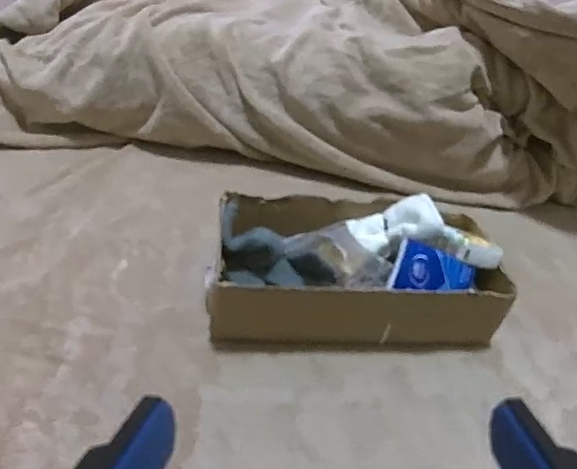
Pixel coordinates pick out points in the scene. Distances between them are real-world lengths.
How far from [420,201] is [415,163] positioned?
18.9cm

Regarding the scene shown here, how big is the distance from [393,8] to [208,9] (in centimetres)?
30.1

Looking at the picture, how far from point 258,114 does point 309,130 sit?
68mm

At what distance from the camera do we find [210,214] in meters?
0.48

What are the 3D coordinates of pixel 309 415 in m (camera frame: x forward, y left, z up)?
(0.302, -0.014, -0.133)

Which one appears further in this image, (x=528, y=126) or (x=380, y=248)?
(x=528, y=126)

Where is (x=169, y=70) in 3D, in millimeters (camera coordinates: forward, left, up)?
(525, 155, 215)

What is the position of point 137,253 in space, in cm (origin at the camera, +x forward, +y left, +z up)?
(41.6, 15.0, -1.5)

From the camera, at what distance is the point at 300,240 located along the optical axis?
0.37 m

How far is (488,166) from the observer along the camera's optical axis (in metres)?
0.56

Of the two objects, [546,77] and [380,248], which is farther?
[546,77]

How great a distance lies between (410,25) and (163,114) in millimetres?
417

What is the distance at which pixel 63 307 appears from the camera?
34.7cm

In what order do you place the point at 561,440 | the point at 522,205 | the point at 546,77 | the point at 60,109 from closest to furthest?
1. the point at 561,440
2. the point at 546,77
3. the point at 60,109
4. the point at 522,205

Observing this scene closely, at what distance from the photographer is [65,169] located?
1.724ft

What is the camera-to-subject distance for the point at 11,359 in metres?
0.30

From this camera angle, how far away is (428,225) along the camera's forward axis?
366 millimetres

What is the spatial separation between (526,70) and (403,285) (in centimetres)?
40.1

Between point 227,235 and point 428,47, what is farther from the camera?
point 428,47

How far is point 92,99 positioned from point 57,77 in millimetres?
73

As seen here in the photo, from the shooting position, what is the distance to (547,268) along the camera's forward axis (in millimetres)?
489

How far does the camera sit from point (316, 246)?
14.35 inches

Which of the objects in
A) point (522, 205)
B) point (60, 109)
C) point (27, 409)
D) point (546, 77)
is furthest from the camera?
point (522, 205)
